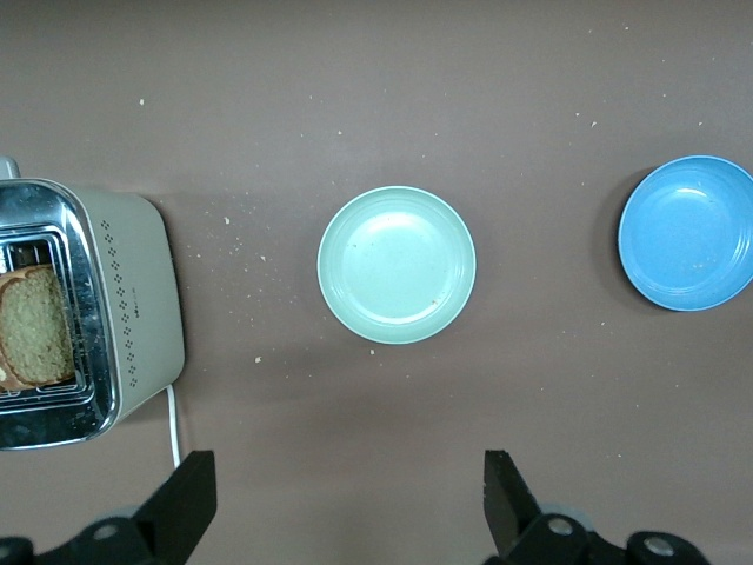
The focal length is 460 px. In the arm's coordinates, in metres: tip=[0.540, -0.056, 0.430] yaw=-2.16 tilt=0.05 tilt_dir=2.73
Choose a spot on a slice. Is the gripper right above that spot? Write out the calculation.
Slice: pixel (35, 340)
Spot straight below the gripper: (369, 288)
Gap right in the image ≈ -0.301 m
Gap up in the image ≈ -0.016 m
Image right, in the arm's axes = (cos(yaw), sin(yaw)) = (cos(-2.16), sin(-2.16)) = (-0.556, -0.831)
Image up, in the arm's axes = (-sin(yaw), cos(yaw)) = (0.831, -0.556)
Move = gap right · image right + gap up · image up = -0.301 · (-0.556, -0.831) + (-0.016) · (0.831, -0.556) = (0.154, 0.259) m
Goal = tip + move = (0.540, -0.056) + (0.154, 0.259) = (0.694, 0.203) m
Distance to move = √(0.154² + 0.259²) = 0.301 m
Lined up (within 0.02 m)? 0.301 ≥ 0.02, so no
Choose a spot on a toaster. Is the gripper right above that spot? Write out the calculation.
Toaster: pixel (100, 238)
Spot straight below the gripper: (369, 288)
Gap right in the image ≈ -0.247 m
Gap up in the image ≈ 0.075 m
Image right, in the arm's axes = (cos(yaw), sin(yaw)) = (cos(-2.16), sin(-2.16)) = (-0.556, -0.831)
Image up, in the arm's axes = (-sin(yaw), cos(yaw)) = (0.831, -0.556)
Move = gap right · image right + gap up · image up = -0.247 · (-0.556, -0.831) + 0.075 · (0.831, -0.556) = (0.200, 0.164) m
Goal = tip + move = (0.540, -0.056) + (0.200, 0.164) = (0.740, 0.108) m
Distance to move = √(0.200² + 0.164²) = 0.259 m
Lined up (within 0.02 m)? 0.259 ≥ 0.02, so no
